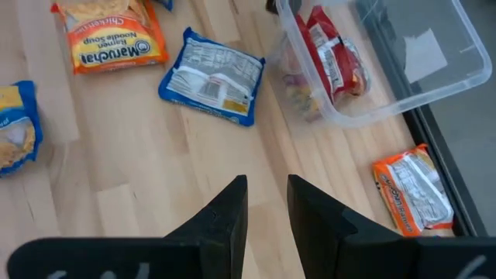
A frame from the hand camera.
1. How far should the hand move laterally to line up with the blue packet at (211, 82) (mm)?
Left 62 millimeters
2. Move the end effector until it points at the small orange packet at (408, 184) — how far in each direction, sideways and vertical (mm)?
Right 247 millimeters; down 148 millimeters
3. Vertical misalignment, gripper frame, to the blue packet at (211, 82): how much and which way (mm)?
Up 5 millimeters
4. From the tips of the fingers, how far forward along the approach axis is the small orange packet at (408, 184) (mm)?
About 250 millimeters
5. What is the projected distance from the fingertips to the blue packet at (211, 82) along the approach direction (mm)?
About 283 millimeters
